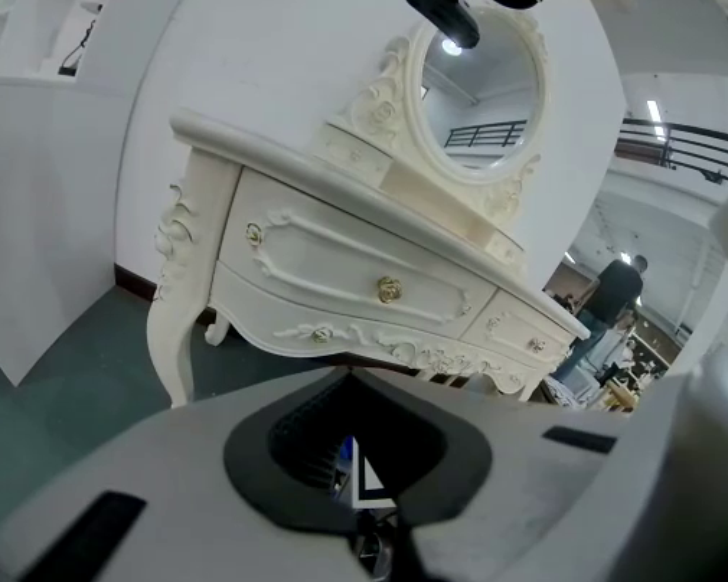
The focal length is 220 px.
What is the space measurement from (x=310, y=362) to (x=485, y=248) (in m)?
0.813

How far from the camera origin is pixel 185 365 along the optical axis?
0.320 meters

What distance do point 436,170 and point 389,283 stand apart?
1.618ft

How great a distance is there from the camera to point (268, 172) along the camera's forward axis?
171 millimetres

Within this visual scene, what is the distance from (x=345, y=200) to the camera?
18.9cm

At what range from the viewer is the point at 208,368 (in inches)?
26.04

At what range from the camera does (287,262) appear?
0.218 meters

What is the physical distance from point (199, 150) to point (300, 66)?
1.644 feet

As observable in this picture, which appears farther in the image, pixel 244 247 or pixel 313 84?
pixel 313 84

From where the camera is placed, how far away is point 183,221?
187 mm

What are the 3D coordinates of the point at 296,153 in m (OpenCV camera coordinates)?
(-0.059, -0.120, 0.163)

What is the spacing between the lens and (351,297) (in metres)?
0.259

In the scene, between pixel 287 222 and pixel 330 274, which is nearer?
pixel 287 222

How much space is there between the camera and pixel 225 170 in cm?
17.6

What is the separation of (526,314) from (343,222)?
39.0cm

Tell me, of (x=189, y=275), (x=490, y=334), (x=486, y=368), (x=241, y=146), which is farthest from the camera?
(x=486, y=368)

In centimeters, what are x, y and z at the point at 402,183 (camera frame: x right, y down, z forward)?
(9.8, -26.1, 49.1)

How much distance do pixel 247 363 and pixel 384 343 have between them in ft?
2.221

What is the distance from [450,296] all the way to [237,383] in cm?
75.8

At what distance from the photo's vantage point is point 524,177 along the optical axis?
0.615 m

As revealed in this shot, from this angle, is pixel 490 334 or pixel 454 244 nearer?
pixel 454 244

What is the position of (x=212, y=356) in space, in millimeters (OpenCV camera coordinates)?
(-553, 258, 701)

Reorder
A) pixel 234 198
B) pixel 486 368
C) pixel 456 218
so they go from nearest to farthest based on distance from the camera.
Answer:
pixel 234 198 → pixel 486 368 → pixel 456 218
